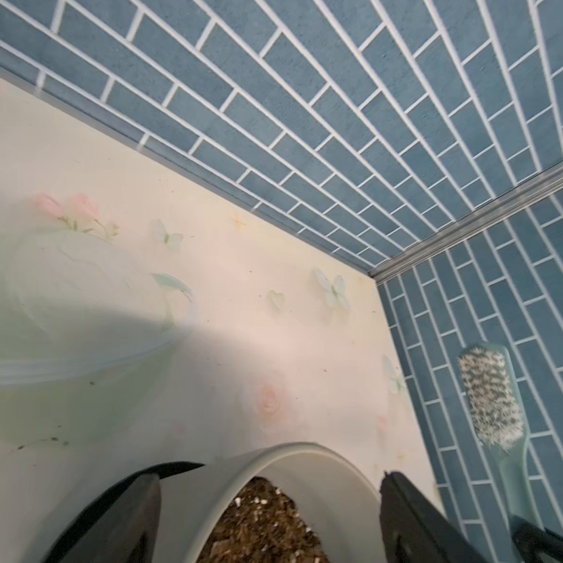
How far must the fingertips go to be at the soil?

6.9 inches

